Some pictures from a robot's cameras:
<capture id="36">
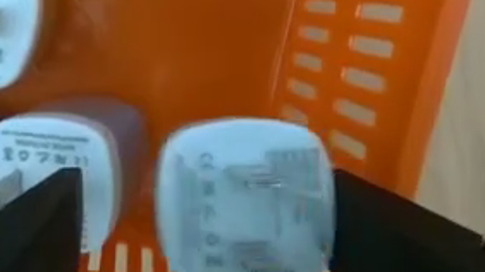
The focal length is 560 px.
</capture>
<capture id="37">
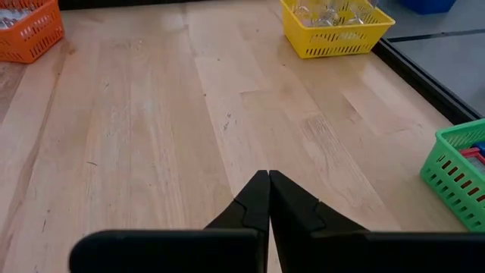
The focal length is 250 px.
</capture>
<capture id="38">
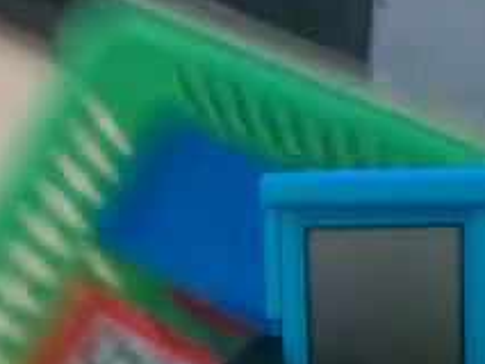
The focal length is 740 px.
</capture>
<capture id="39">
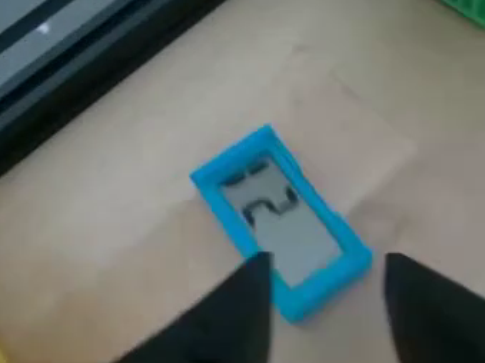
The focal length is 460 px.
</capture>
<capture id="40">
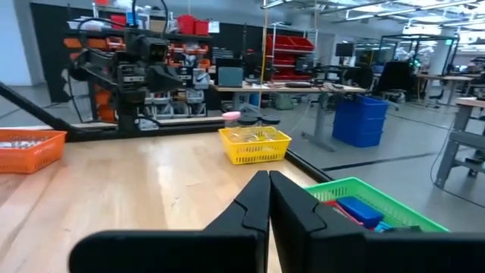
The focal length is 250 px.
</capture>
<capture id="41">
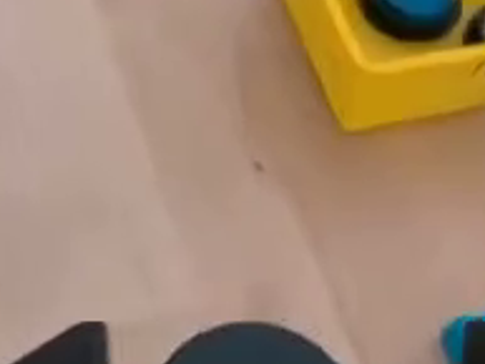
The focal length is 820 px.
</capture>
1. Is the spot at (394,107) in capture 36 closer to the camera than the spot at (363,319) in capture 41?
yes
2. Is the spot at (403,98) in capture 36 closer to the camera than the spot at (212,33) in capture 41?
yes
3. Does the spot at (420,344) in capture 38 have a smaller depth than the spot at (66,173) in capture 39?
yes
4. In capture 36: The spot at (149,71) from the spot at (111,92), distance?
roughly 1.2 centimeters
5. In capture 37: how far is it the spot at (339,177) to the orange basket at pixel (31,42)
roughly 44.0 centimeters
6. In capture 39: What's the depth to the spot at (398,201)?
roughly 16.0 centimeters
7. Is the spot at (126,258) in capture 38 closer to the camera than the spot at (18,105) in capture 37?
yes
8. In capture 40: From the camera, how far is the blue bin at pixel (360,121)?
roughly 283.3 centimeters
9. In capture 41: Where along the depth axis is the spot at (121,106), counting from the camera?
roughly 31.8 centimeters
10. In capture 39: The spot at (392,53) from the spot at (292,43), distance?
roughly 4.2 centimeters
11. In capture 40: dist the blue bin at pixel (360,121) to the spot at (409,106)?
roughly 261.0 centimeters
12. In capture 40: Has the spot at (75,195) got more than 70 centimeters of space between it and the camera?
no
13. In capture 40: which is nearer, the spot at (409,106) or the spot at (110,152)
the spot at (110,152)
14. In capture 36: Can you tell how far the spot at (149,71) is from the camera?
roughly 14.6 centimeters
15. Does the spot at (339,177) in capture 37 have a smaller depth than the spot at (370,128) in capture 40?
yes
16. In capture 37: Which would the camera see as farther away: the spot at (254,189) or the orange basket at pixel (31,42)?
the orange basket at pixel (31,42)
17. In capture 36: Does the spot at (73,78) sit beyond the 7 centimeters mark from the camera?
yes
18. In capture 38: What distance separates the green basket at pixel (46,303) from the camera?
roughly 17.0 centimeters
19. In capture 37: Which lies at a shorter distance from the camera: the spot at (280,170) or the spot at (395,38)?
the spot at (280,170)
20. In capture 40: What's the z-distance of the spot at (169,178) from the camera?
roughly 44.1 centimeters
